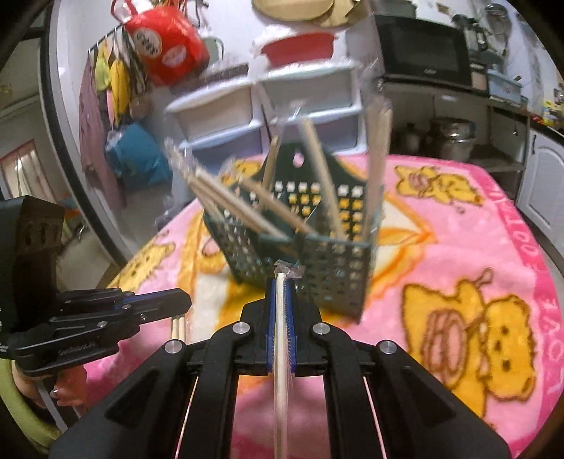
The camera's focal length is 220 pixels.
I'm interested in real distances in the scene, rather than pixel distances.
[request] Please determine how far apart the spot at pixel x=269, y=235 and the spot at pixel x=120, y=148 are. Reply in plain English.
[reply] The spot at pixel x=269, y=235 and the spot at pixel x=120, y=148 sit about 938 mm from each other.
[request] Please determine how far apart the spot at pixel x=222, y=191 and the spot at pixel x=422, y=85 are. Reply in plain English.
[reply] The spot at pixel x=222, y=191 and the spot at pixel x=422, y=85 sit about 803 mm from each other.
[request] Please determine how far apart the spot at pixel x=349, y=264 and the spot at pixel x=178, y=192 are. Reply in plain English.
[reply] The spot at pixel x=349, y=264 and the spot at pixel x=178, y=192 sit about 1217 mm from each other.
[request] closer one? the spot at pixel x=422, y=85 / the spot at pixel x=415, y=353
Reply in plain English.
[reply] Of the spot at pixel x=422, y=85 and the spot at pixel x=415, y=353, the camera is closer to the spot at pixel x=415, y=353.
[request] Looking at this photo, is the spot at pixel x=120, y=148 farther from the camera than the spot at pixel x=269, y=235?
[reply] Yes.
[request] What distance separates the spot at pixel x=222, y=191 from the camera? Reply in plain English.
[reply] The camera's distance to the spot at pixel x=222, y=191 comes out to 165 mm.
